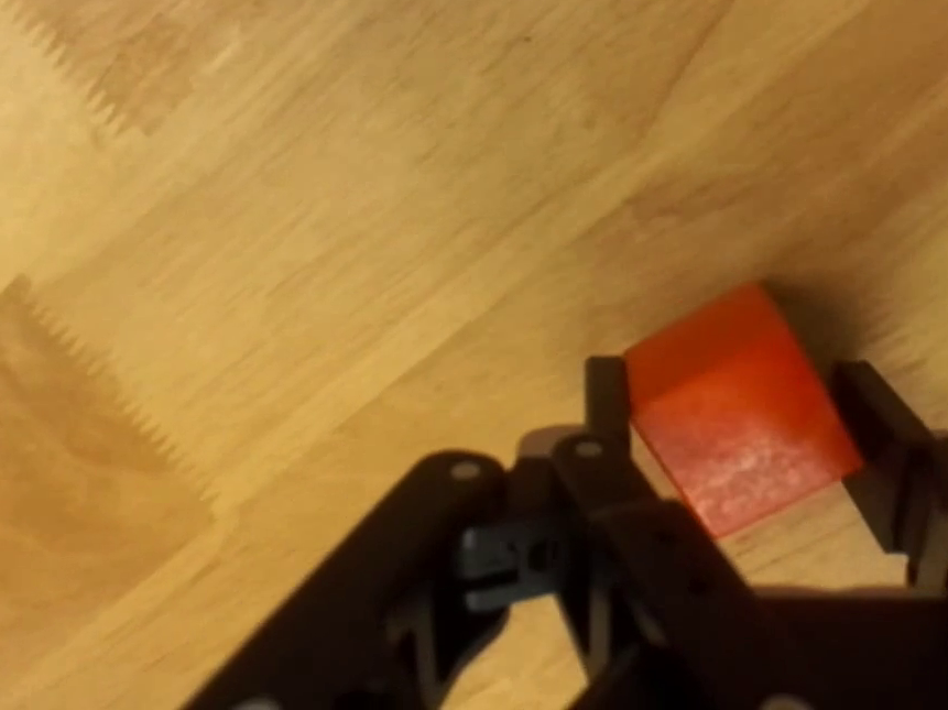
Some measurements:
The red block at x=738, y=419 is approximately 33 millimeters in width.
